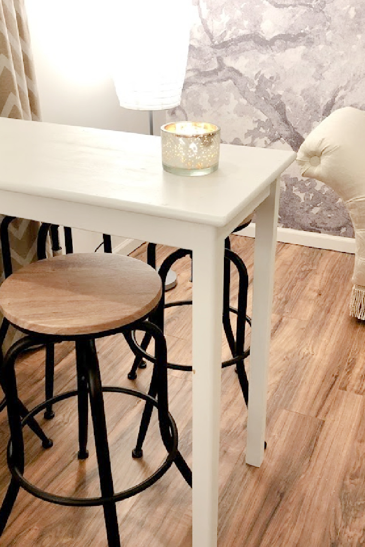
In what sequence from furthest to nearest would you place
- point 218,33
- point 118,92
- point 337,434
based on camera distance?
point 218,33 > point 118,92 > point 337,434

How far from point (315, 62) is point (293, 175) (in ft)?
1.89

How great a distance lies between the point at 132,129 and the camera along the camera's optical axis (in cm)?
325

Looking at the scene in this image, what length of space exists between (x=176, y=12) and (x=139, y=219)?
1722 mm

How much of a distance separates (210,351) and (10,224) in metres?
1.18

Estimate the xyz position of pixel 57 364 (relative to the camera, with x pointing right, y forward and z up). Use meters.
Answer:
(-0.46, 2.35, -0.34)

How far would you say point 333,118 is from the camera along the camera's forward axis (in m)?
2.60

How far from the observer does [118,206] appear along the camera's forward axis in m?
1.22

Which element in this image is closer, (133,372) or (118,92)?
(133,372)

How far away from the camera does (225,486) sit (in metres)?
1.79

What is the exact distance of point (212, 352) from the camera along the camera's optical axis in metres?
1.28

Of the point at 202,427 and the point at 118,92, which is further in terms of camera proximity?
the point at 118,92

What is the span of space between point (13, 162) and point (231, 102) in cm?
215

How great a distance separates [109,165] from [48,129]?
40 cm

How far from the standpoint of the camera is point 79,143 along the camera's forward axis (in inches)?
62.8

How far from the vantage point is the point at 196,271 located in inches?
48.3

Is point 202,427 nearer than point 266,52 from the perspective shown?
Yes

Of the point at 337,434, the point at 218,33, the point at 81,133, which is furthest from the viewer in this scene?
the point at 218,33

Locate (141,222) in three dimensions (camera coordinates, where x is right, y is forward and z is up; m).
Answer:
(-0.08, 1.23, 0.10)

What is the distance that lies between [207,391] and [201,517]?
35 cm

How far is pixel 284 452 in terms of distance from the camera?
75.9 inches

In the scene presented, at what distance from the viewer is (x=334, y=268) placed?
3175 millimetres

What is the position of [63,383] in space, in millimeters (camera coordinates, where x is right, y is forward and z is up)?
(-418, 2234, -389)
